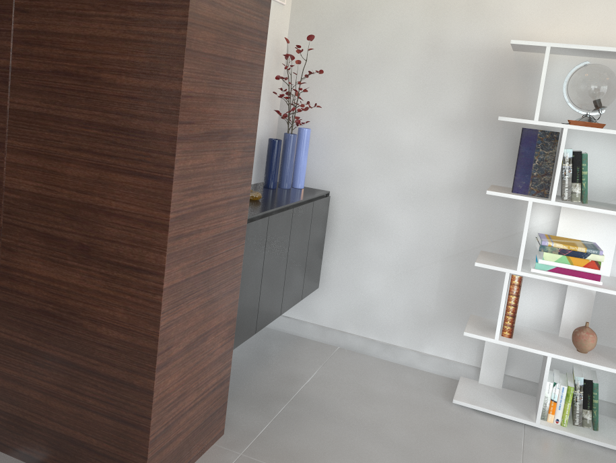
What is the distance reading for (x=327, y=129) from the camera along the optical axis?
343cm

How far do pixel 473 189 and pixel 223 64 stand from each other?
1722 mm

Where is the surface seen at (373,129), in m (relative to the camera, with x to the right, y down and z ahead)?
(0.37, -0.58, 3.33)

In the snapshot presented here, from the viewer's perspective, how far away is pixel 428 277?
11.0 ft

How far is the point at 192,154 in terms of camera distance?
1.91 metres

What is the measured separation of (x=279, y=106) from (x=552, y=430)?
2.23 metres

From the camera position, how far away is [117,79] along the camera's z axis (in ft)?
6.10

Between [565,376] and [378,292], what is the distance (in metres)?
1.04

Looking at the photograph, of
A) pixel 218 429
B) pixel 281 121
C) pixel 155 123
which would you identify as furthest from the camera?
pixel 281 121

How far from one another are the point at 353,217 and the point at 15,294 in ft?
6.14

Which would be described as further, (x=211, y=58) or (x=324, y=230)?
(x=324, y=230)

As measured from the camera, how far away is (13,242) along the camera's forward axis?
213 centimetres

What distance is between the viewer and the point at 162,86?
1804mm

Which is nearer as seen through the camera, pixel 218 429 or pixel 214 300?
pixel 214 300

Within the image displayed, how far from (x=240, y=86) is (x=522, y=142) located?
4.82 ft

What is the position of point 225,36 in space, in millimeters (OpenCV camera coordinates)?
(-277, -655, 1954)

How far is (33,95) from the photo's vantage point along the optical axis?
6.54ft

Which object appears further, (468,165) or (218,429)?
(468,165)

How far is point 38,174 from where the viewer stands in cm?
204

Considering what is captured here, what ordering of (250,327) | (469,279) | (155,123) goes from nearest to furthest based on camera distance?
(155,123) < (250,327) < (469,279)

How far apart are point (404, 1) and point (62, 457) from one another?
2653mm

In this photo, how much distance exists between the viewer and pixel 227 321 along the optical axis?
94.9 inches

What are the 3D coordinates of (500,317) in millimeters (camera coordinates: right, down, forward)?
(934, 411, 2941)
